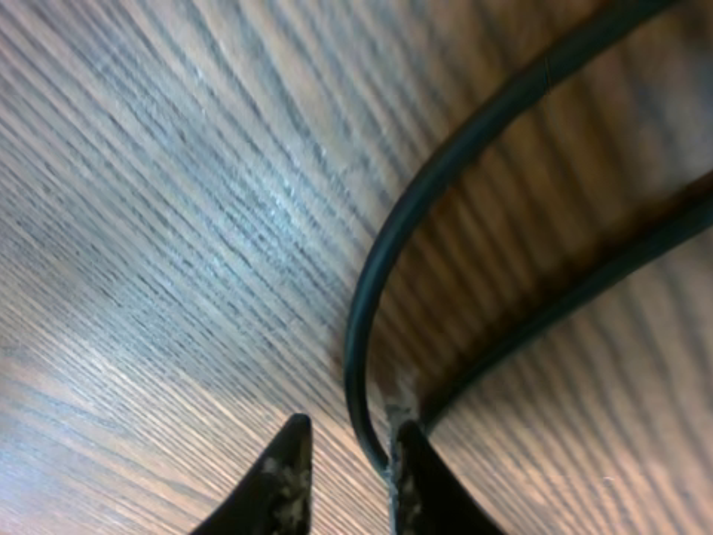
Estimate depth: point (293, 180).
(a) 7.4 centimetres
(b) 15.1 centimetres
a
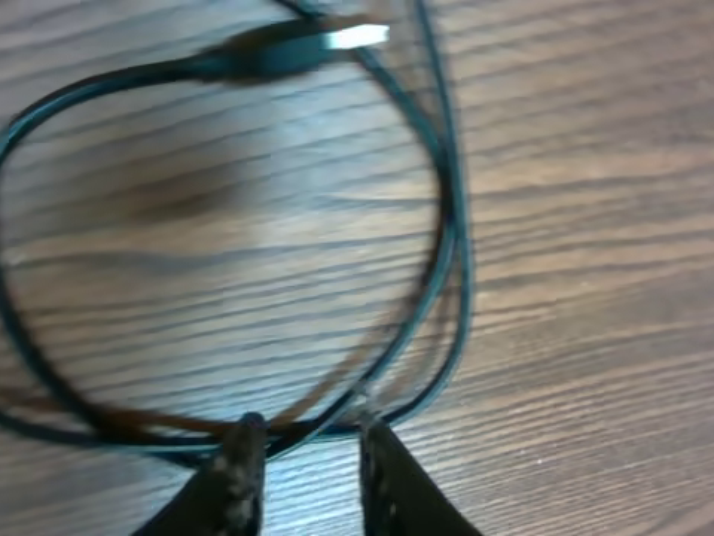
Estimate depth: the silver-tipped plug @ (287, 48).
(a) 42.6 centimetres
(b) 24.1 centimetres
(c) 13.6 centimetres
c
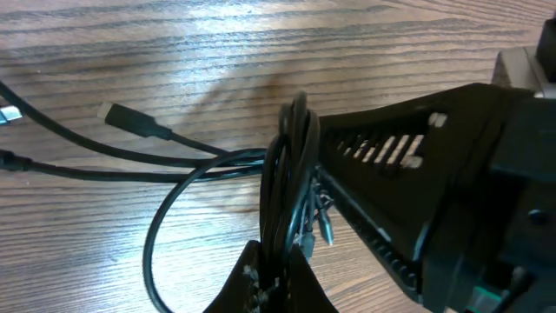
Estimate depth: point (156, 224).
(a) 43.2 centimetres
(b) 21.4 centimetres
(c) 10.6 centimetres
b
